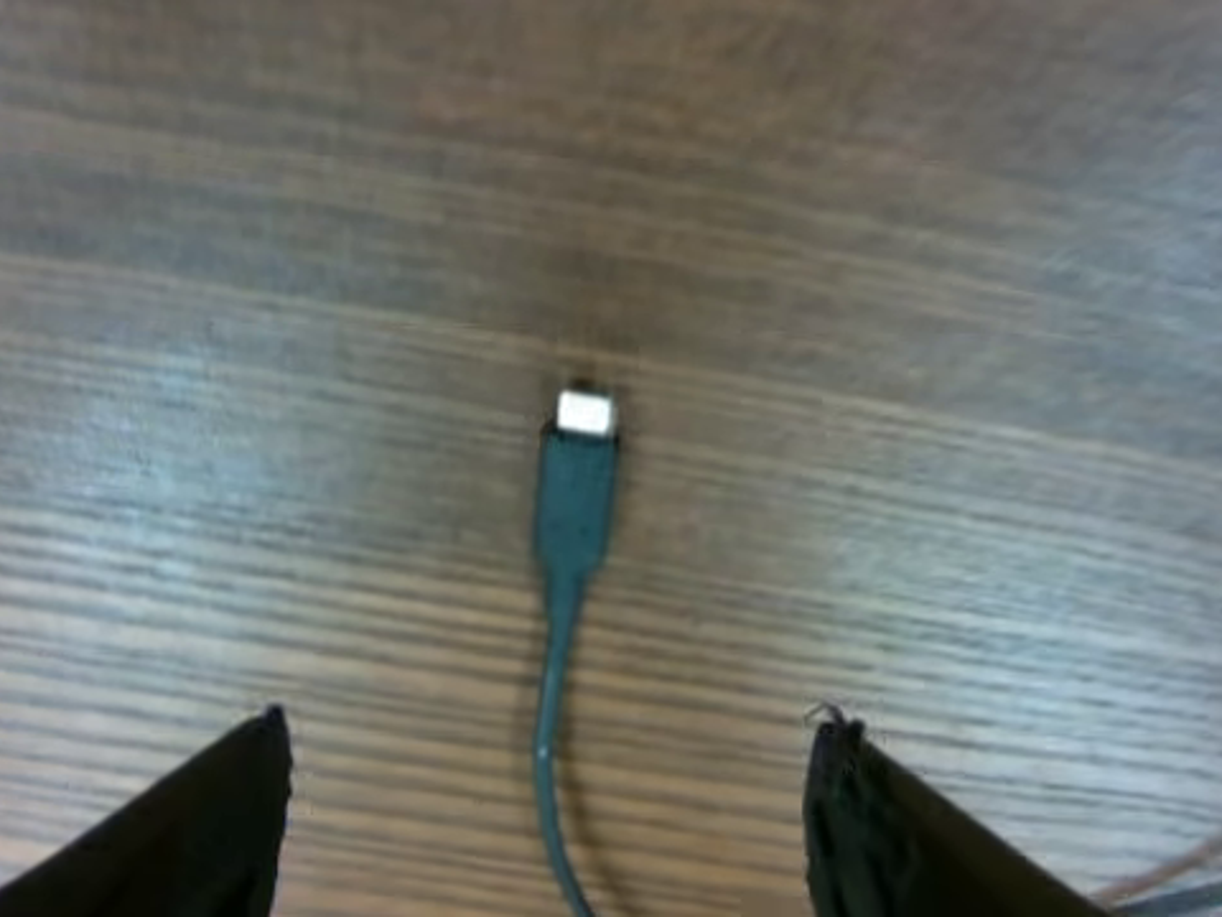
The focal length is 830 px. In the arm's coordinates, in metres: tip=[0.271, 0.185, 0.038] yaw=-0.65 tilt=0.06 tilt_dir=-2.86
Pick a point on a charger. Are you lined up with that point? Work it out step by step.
Charger: at (576, 490)
Where the gripper would land: (560, 536)
Error right in the picture ≈ 0.003 m
Error up in the picture ≈ 0.009 m
Picture right, in the arm's axes = (cos(yaw), sin(yaw)) = (cos(-0.65), sin(-0.65)) = (0.796, -0.605)
Picture up, in the arm's axes = (-sin(yaw), cos(yaw)) = (0.605, 0.796)
Move = error right · picture right + error up · picture up = 0.003 · (0.796, -0.605) + 0.009 · (0.605, 0.796) = (0.008, 0.005) m
Goal = tip + move = (0.271, 0.185) + (0.008, 0.005) = (0.279, 0.190) m
Length of the move = √(0.008² + 0.005²) = 0.009 m
Lined up (within 0.02 m)? 0.009 < 0.02, so yes
